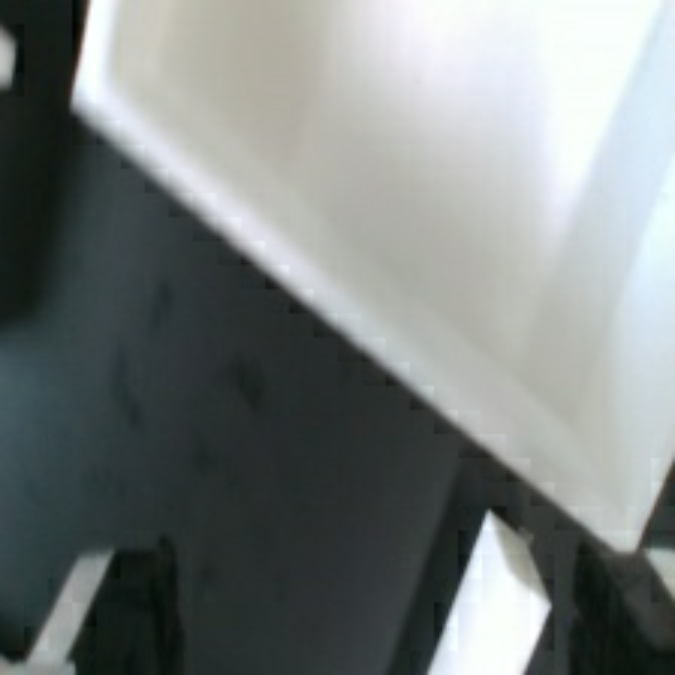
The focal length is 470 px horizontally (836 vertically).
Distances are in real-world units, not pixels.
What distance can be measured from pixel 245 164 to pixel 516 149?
116 millimetres

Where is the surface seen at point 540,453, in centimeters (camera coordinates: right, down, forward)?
(9.5, 3.3, 22.8)

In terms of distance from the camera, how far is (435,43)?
0.642 ft

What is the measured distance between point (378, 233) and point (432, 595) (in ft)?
0.357

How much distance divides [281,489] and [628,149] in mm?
176

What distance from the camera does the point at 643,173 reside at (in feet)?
0.674

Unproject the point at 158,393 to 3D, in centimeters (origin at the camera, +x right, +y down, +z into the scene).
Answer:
(-8.5, 1.6, 22.1)

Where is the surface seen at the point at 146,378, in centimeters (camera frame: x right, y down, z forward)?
(-9.0, 1.2, 22.0)

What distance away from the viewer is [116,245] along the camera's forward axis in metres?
0.209

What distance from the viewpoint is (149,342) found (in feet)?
0.710

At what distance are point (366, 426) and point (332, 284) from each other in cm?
4.2

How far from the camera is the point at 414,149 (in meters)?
0.203

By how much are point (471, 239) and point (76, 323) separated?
0.178 meters

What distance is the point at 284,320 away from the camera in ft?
0.708

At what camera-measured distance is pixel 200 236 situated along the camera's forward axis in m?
0.208

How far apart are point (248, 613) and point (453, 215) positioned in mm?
149

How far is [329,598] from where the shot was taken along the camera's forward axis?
0.241 meters

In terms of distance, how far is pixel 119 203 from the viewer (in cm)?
20.6
